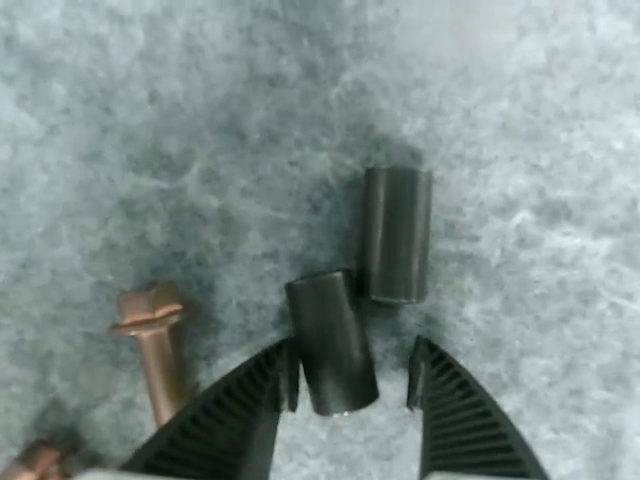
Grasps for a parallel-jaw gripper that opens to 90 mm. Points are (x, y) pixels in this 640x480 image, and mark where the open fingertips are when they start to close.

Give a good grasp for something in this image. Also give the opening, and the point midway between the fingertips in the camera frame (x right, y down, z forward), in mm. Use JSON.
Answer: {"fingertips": [[293, 418], [438, 143]], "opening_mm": 88, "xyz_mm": [9, 12, 127]}

